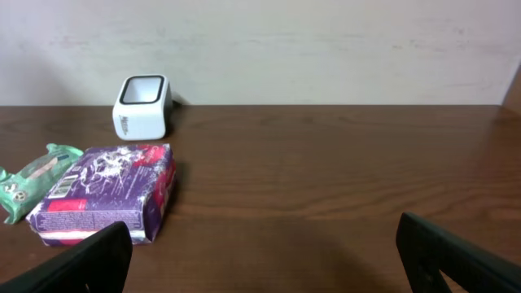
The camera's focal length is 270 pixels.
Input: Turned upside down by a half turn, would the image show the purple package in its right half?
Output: yes
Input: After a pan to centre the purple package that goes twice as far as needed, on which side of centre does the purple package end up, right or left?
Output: right
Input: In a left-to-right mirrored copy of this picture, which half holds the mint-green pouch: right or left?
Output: right
